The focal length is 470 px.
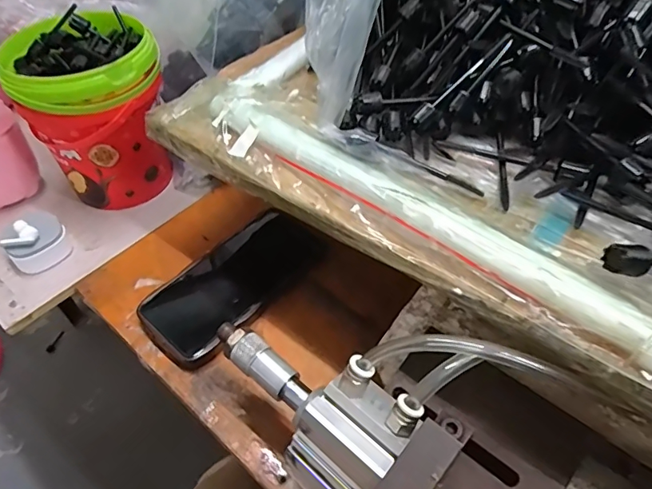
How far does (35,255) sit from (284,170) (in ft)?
0.871

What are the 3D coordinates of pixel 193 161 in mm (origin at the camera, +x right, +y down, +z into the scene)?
(-100, -63, 352)

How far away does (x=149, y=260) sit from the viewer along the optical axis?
1.439 ft

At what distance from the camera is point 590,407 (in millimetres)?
297

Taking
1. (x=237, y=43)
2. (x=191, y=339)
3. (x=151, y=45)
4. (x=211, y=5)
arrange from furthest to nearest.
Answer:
(x=211, y=5) > (x=237, y=43) > (x=151, y=45) > (x=191, y=339)

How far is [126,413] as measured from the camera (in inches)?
41.82

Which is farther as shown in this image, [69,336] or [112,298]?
[69,336]

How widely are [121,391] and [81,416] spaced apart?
102 mm

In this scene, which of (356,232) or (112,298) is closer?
(356,232)

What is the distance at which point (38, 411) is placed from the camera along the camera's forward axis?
1.060 metres

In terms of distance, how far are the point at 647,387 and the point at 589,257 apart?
7.4 centimetres

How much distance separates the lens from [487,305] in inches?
9.62

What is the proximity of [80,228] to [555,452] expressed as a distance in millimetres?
439

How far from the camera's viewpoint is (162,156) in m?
0.479

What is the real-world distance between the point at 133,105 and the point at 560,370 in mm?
377

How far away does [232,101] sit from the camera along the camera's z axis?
34.0cm

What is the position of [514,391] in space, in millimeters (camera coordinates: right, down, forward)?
(112, 87, 291)

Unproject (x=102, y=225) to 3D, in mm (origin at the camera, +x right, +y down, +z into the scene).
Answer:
(-227, -19, 468)

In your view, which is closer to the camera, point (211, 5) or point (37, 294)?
point (37, 294)

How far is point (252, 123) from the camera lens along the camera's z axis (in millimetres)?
328

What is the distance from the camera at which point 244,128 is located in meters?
0.329

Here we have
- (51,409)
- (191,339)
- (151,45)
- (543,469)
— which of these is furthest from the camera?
(51,409)
